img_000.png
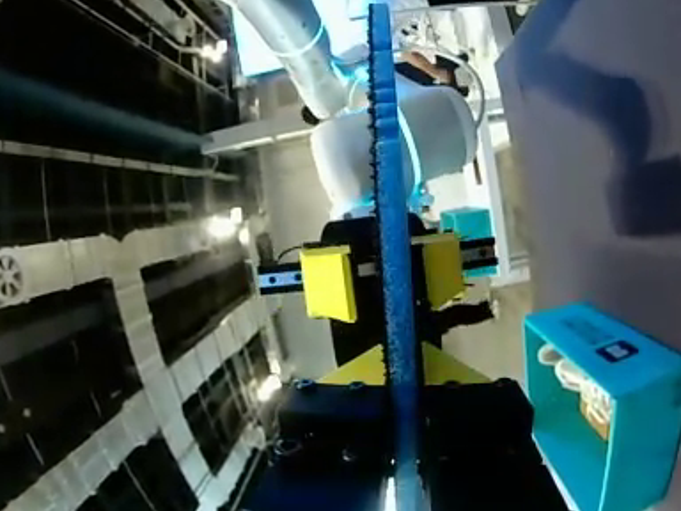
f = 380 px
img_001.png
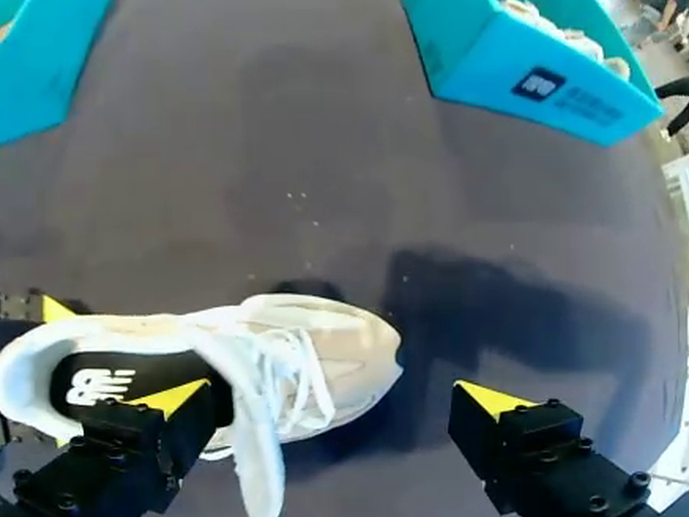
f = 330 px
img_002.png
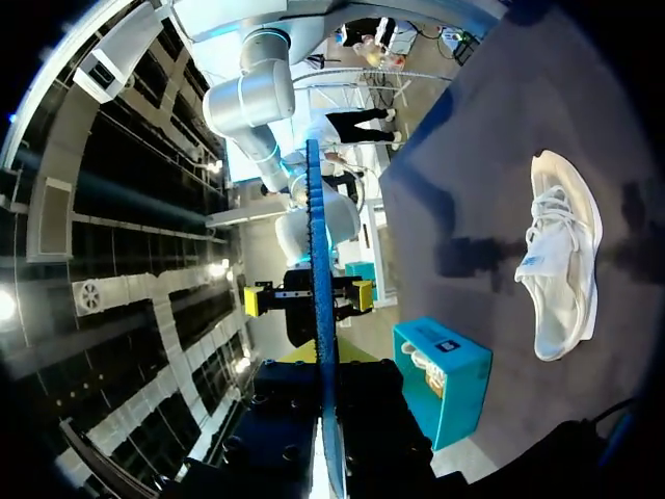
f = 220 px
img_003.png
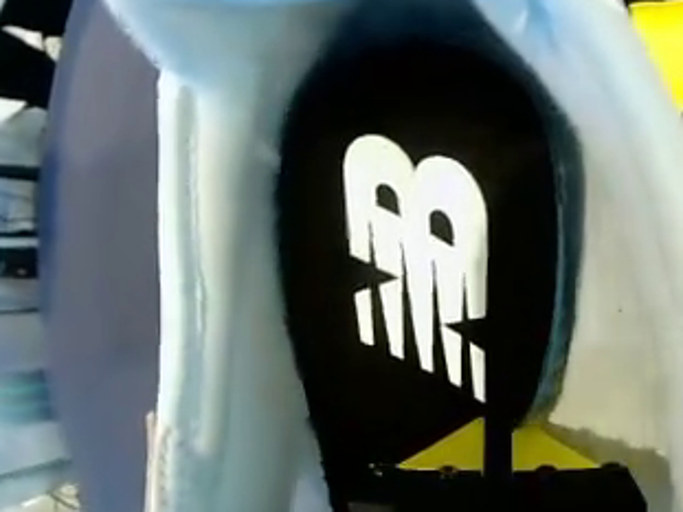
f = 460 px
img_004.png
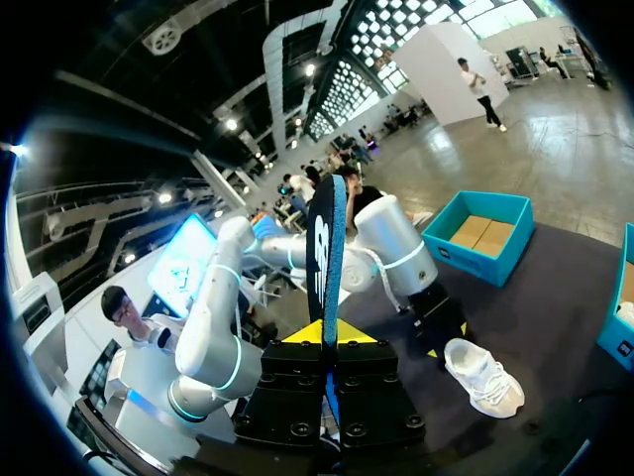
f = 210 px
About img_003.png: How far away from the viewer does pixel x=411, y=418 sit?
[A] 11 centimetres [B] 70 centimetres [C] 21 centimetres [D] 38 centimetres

A

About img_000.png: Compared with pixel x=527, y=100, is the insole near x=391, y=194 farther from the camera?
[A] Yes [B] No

B

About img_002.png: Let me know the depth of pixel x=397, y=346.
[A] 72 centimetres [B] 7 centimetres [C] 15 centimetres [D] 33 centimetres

A

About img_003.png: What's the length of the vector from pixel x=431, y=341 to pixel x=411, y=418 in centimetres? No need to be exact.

2 centimetres

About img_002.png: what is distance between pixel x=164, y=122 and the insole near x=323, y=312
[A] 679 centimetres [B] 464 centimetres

A

